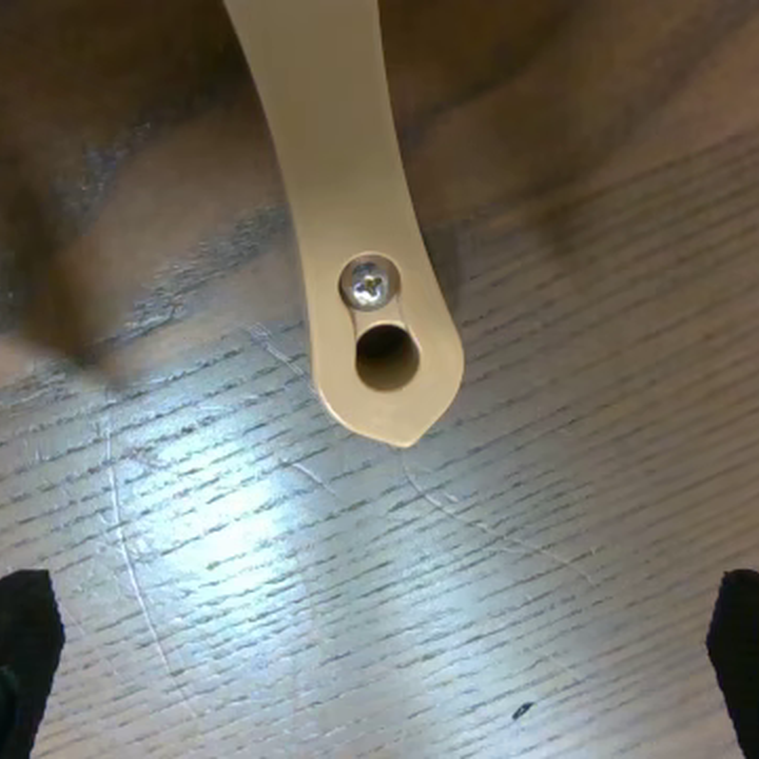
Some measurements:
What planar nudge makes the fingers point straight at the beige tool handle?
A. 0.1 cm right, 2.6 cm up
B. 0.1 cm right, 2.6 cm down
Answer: A
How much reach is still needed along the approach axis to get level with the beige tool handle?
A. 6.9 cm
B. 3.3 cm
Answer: B
